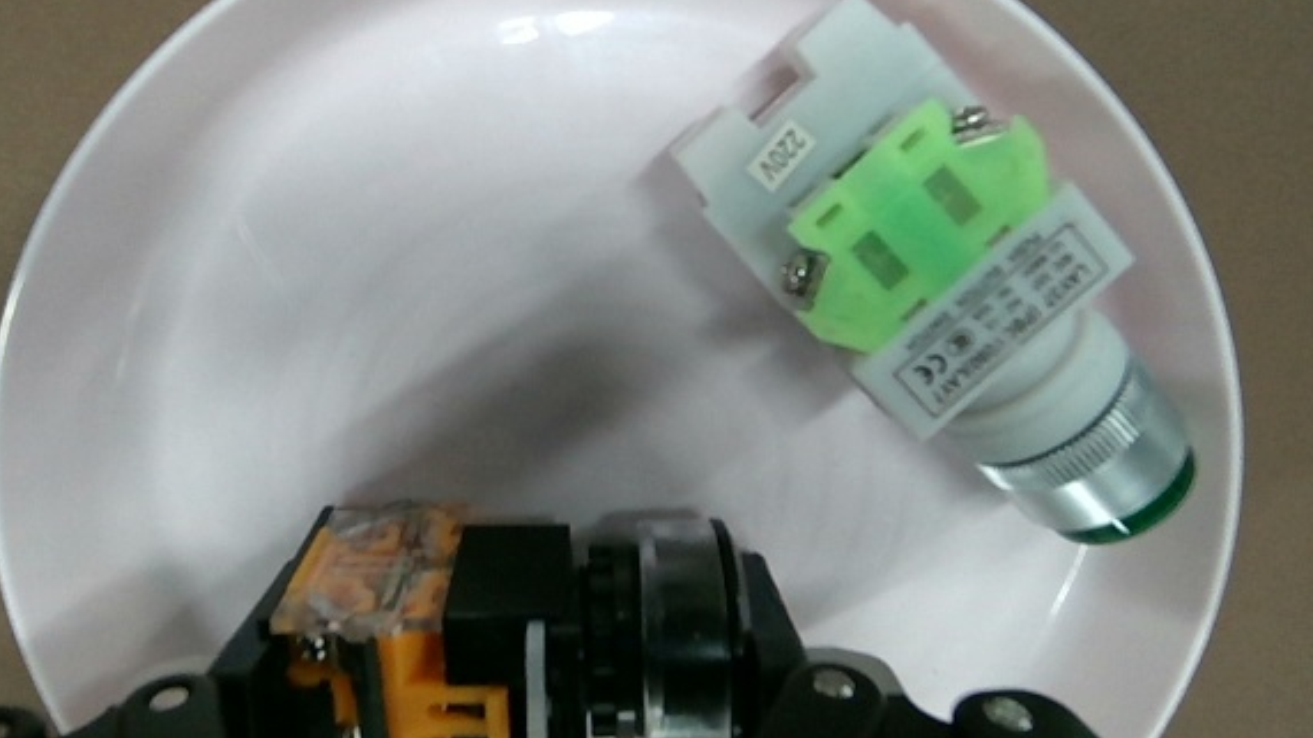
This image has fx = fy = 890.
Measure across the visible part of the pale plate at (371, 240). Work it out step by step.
True size ≈ 16.9 cm
Edges: (12, 289), (1227, 326)
Size in the image = √((1227 − 12)² + (326 − 289)²) = 1216 px
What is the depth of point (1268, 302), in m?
0.145
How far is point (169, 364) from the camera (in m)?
0.141
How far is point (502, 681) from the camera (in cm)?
11.6
